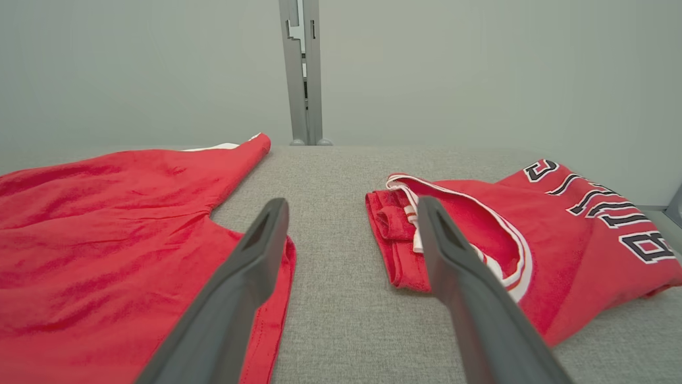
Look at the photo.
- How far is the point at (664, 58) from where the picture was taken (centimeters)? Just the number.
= 61.4
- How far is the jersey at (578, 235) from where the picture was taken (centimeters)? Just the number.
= 24.1
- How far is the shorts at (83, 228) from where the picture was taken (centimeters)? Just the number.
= 25.6
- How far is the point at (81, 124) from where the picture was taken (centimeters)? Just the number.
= 72.6
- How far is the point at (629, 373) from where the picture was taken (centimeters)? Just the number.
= 18.6
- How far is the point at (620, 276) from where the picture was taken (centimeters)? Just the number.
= 20.8
